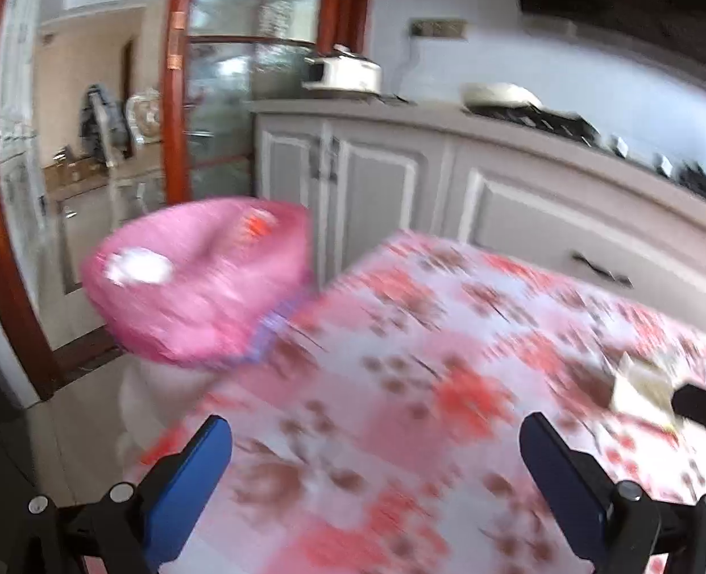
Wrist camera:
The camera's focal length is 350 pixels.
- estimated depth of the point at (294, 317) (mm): 335
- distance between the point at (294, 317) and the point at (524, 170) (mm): 525
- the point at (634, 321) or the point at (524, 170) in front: point at (634, 321)
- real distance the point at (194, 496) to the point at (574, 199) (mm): 680
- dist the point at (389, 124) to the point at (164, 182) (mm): 835
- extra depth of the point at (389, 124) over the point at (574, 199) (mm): 231
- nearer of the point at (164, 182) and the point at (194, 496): point at (194, 496)
